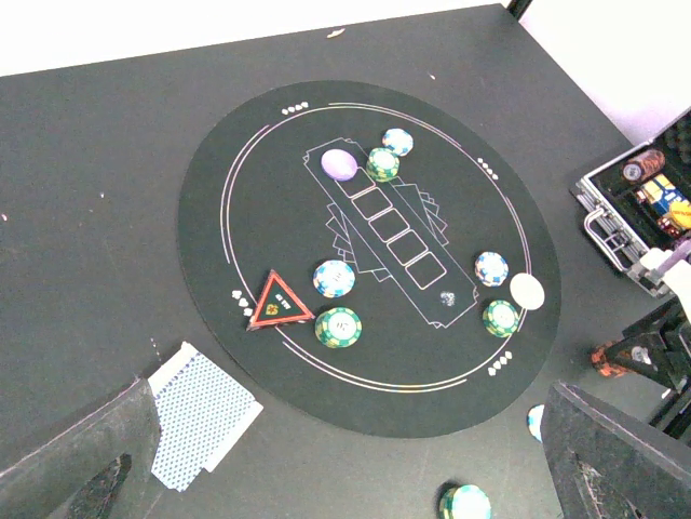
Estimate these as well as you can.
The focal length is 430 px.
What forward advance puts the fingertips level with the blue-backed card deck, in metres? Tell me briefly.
About 0.181 metres.
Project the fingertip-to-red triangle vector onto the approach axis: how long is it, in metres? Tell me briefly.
0.295 metres.
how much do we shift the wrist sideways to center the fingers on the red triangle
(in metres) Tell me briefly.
0.072 metres to the left.
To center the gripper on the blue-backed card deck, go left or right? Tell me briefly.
Easy: left.
